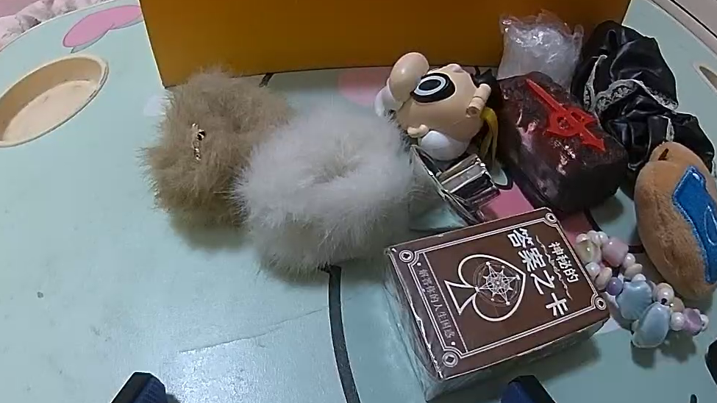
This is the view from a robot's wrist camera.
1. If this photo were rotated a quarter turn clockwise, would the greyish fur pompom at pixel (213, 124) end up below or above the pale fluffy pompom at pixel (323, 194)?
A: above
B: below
A
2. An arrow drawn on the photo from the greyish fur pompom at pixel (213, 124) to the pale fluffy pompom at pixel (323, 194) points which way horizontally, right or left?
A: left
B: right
B
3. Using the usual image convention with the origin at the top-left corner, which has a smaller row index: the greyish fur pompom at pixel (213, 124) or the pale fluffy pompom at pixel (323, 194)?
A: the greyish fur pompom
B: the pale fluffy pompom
A
